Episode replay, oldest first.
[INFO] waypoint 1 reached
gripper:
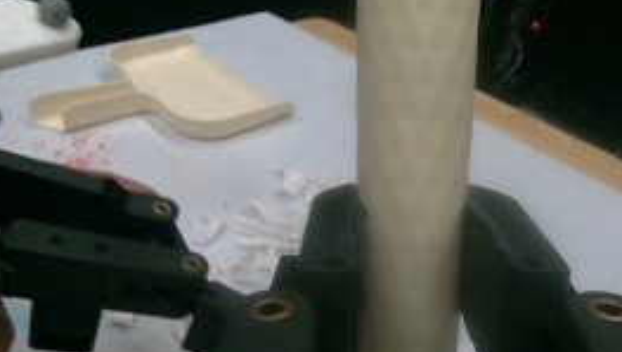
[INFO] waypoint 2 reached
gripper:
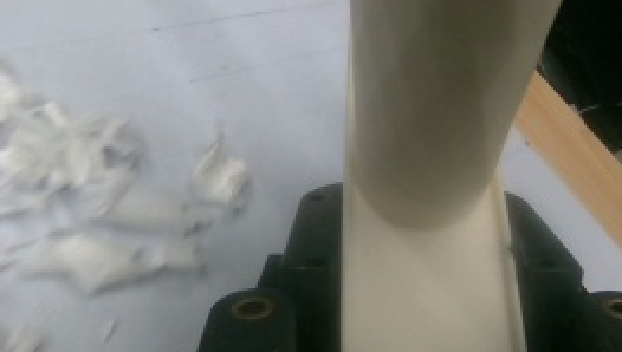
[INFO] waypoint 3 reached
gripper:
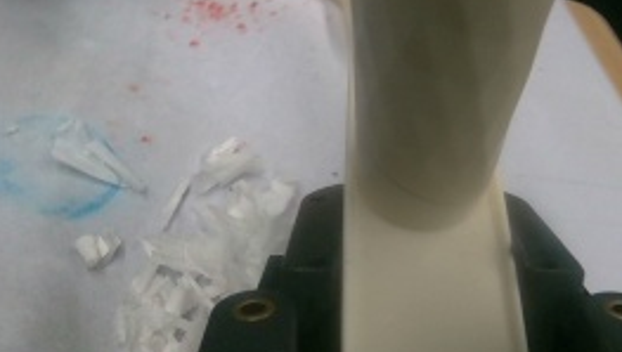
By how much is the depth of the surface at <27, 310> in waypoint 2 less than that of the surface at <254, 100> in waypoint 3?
11.1 cm
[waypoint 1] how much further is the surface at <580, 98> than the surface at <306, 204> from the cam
143.7 cm
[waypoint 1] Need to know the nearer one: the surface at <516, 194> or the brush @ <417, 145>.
the brush @ <417, 145>
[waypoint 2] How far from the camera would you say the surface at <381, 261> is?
8.4 cm
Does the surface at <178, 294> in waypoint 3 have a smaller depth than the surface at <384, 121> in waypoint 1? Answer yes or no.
no
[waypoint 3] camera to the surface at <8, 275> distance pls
17.5 cm
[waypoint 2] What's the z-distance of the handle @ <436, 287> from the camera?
7.9 cm
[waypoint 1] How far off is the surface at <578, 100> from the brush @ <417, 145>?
200.8 cm
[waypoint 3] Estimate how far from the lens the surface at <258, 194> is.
22.5 cm
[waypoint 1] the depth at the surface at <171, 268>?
13.9 cm
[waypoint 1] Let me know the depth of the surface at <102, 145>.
41.9 cm
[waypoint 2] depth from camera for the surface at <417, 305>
7.7 cm
